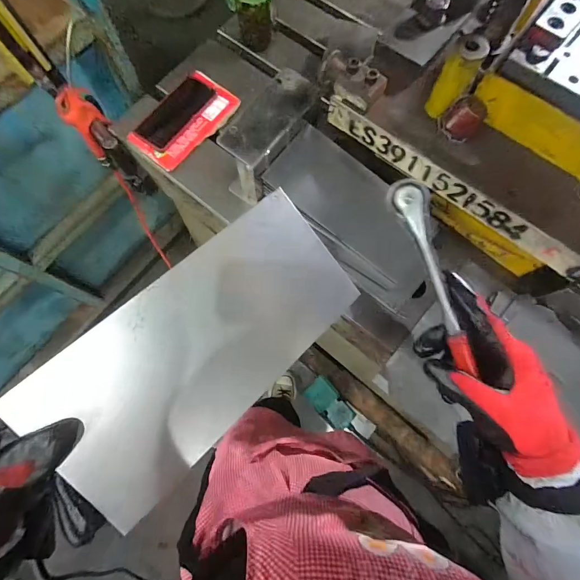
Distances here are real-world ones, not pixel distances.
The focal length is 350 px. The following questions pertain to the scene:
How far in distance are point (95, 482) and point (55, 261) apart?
1115 mm

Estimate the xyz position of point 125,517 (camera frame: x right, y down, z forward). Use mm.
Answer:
(-111, 153, 228)

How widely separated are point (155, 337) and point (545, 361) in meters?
0.59

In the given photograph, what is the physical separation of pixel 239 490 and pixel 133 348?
0.25 m

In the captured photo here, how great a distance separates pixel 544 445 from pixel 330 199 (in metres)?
0.40

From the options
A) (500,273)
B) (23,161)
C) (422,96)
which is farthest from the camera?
(23,161)

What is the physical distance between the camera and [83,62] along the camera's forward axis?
2.710 feet

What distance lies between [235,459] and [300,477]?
108mm

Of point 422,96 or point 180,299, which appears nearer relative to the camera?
point 180,299

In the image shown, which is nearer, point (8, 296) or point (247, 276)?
point (247, 276)

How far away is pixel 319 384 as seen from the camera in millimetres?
1263

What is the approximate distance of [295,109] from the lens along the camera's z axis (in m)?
0.51

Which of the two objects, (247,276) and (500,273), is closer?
(247,276)

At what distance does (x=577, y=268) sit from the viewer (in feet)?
1.55

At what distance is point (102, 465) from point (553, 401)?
338mm

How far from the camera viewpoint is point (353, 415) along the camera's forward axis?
123.6cm

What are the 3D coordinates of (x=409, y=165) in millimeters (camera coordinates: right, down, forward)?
(176, -183, 520)

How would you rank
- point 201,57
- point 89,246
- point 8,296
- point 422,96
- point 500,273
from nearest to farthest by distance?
point 422,96 → point 500,273 → point 201,57 → point 8,296 → point 89,246

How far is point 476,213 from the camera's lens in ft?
1.66

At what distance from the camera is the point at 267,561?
0.699 ft

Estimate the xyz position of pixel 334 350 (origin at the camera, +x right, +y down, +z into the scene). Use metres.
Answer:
(0.160, 0.221, 1.267)

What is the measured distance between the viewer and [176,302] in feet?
0.84

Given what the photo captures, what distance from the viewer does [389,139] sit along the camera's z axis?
1.673ft
